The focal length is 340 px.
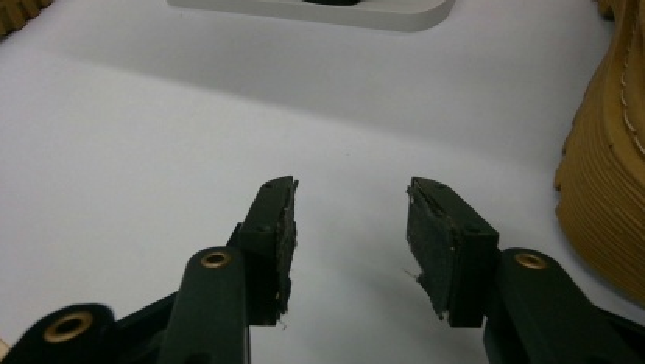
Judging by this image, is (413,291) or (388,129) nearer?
(413,291)

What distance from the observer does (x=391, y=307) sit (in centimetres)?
12.6

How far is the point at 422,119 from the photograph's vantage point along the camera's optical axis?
0.550 feet

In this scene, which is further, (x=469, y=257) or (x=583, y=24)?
(x=583, y=24)

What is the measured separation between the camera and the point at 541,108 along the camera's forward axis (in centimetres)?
15.6

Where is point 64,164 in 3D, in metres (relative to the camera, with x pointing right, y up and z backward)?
(-0.159, 0.011, -0.207)

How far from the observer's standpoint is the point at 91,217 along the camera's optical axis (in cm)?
18.0

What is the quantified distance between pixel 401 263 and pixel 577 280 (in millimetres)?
60

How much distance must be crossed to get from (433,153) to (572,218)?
0.059 meters

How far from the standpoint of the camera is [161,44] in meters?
0.255

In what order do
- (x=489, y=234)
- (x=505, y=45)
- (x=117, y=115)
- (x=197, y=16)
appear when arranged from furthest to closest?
1. (x=197, y=16)
2. (x=117, y=115)
3. (x=505, y=45)
4. (x=489, y=234)

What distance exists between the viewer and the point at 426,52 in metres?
0.191

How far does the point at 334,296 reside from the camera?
0.132 metres

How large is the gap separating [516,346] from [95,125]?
25.3 cm

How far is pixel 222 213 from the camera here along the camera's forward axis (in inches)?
6.42

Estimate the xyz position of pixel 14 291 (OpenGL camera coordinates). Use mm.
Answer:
(-151, -54, -165)

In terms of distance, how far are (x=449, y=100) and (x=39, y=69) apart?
1.041 ft

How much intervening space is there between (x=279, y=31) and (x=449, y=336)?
0.677 ft

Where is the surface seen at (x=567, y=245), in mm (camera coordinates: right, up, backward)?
(90, -23, -124)

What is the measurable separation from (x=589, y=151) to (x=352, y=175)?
0.088 m

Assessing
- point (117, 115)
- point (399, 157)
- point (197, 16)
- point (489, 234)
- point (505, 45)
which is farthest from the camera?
point (197, 16)

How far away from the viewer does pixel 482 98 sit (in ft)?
0.545

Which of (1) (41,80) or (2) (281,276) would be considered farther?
(1) (41,80)
